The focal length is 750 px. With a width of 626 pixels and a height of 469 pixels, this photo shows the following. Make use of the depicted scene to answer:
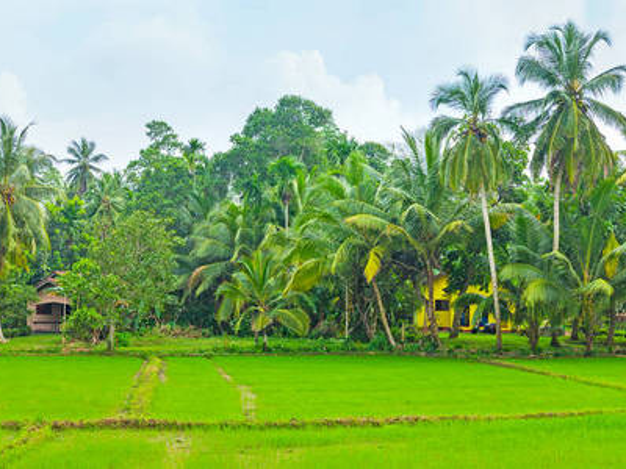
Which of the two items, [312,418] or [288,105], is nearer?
[312,418]

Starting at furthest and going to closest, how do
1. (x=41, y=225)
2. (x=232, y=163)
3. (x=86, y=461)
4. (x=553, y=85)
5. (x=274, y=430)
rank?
(x=232, y=163)
(x=41, y=225)
(x=553, y=85)
(x=274, y=430)
(x=86, y=461)

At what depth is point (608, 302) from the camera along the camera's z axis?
21.6m

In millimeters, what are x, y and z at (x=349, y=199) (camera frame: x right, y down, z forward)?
(1192, -1135, 24070)

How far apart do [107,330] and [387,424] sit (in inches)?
811

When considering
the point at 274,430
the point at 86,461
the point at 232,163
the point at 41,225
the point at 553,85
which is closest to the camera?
the point at 86,461

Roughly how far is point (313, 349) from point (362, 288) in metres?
3.37

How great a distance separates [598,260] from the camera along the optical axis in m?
22.2

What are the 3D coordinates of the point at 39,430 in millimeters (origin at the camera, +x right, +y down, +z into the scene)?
(-3498, 2518, 9694)

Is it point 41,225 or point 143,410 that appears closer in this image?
point 143,410

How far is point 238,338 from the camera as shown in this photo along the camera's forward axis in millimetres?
33228

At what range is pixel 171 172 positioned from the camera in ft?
146

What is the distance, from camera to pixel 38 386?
1454 cm

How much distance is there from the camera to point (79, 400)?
12494 mm

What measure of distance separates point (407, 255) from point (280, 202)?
33.4 feet

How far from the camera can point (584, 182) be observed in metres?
25.2

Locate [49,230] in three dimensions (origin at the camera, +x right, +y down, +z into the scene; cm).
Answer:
(-1504, -23, 4315)

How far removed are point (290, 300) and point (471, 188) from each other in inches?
356

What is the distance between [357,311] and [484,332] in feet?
37.2

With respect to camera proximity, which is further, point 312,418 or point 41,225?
point 41,225

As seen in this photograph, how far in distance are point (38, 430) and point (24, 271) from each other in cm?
2911

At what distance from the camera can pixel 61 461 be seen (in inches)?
319

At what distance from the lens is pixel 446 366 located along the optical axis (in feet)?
63.8
